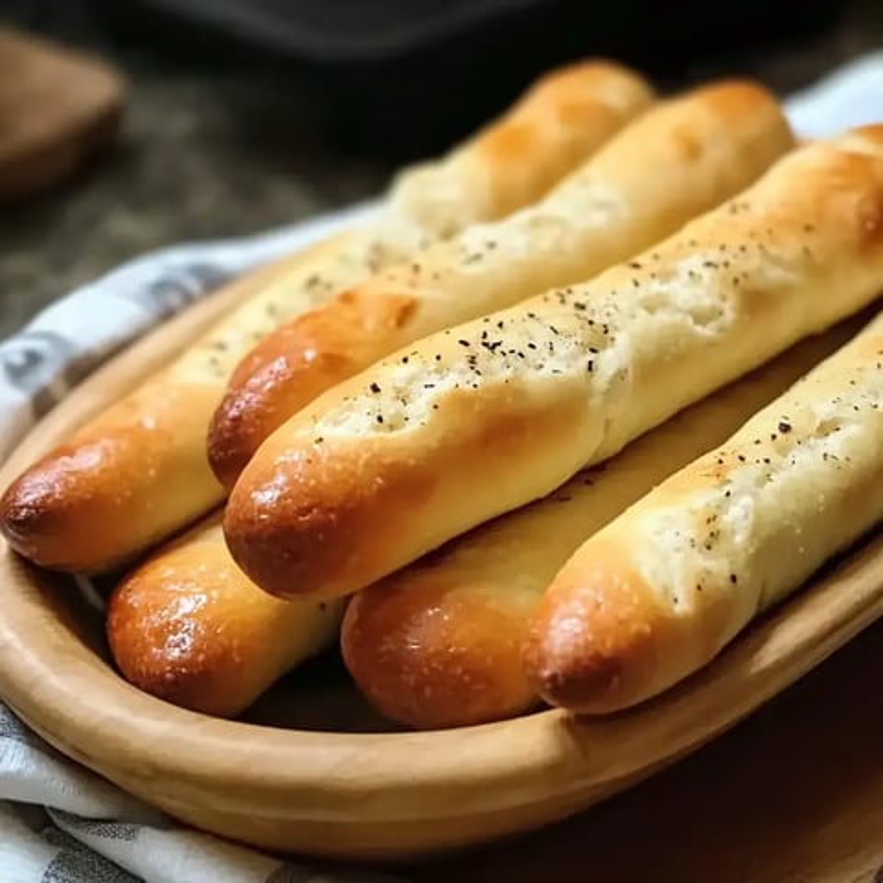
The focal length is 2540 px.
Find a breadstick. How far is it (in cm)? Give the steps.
Pixel: (512, 252)
Edge pixels: (214, 418), (777, 109)
Apparent size = √((777 − 214)² + (418 − 109)²) = 642 px
Physical size ≈ 14.0 cm
Depth = focal length × physical size / apparent size = 2540 × 14.0 / 642 = 55.4 cm
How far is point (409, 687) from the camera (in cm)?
46.5
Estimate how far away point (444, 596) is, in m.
0.47
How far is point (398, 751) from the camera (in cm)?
44.9
